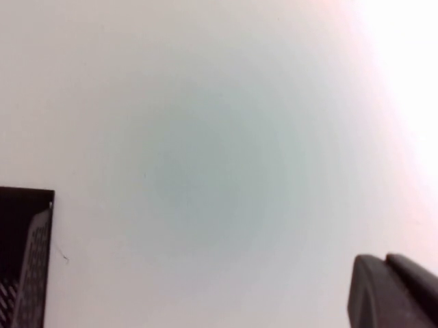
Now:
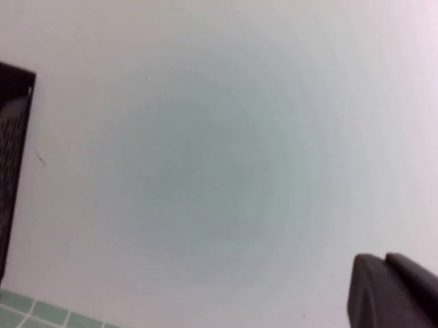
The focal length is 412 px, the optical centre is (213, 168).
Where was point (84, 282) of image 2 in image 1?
out of view
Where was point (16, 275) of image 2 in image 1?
out of view
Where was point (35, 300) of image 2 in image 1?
out of view
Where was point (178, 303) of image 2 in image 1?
out of view
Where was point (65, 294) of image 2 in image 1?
out of view
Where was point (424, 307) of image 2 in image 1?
on the gripper
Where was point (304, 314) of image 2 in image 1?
out of view
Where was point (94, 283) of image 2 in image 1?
out of view
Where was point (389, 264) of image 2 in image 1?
on the gripper
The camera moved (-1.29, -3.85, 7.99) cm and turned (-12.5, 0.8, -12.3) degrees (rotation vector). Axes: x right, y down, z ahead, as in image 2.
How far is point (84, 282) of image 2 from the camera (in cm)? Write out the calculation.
Match in image 1: out of view, so can't triangulate
Estimated depth ≈ 55.1 cm
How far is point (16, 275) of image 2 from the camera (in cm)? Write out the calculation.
Match in image 1: out of view, so can't triangulate
Estimated depth ≈ 54.9 cm
